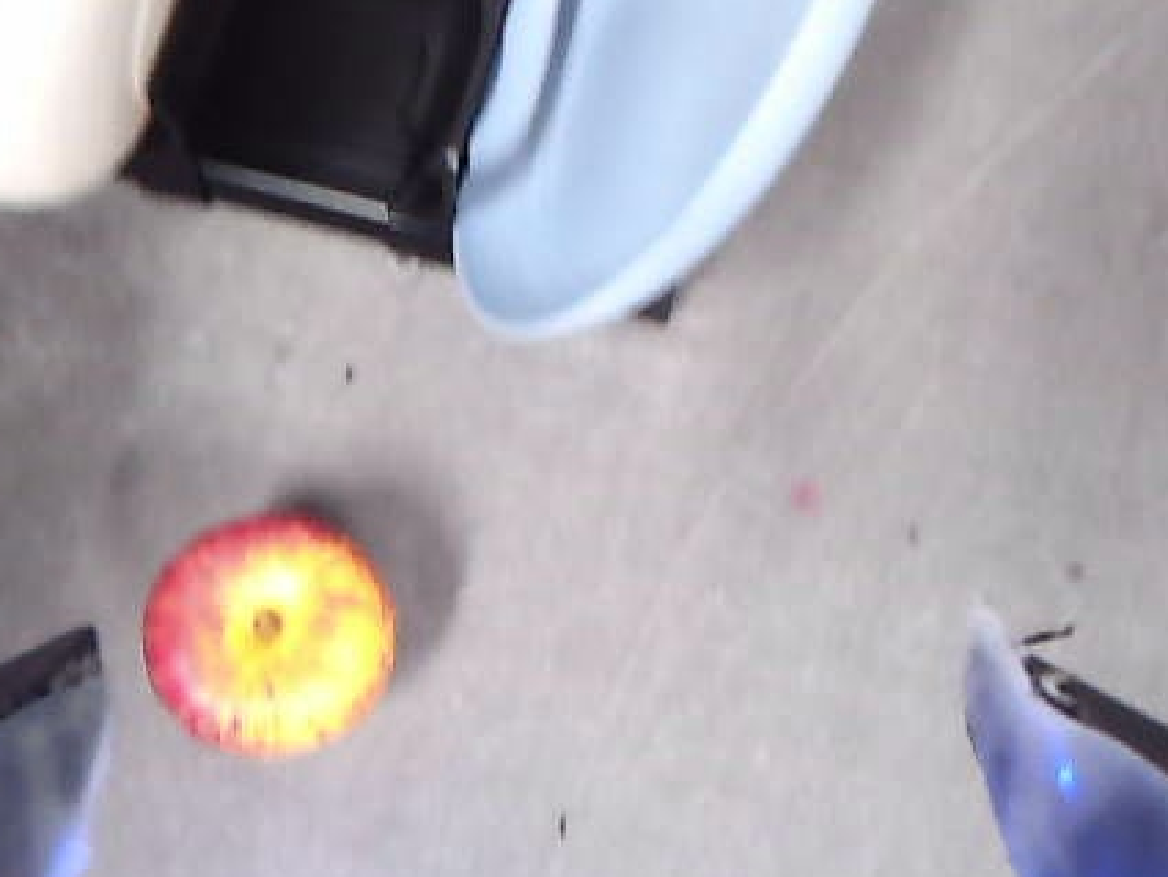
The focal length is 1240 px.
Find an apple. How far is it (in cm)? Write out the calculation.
Location: (267, 619)
Opposite edges: (144, 635), (394, 635)
Span in the image = 394 - 144 = 250 px
Actual span ≈ 6.9 cm
Distance = focal length * actual span / span in the image = 1240 * 6.9 / 250 = 34.2 cm
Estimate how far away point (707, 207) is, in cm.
27.3
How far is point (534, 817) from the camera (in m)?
0.395
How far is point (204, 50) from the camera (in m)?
0.404
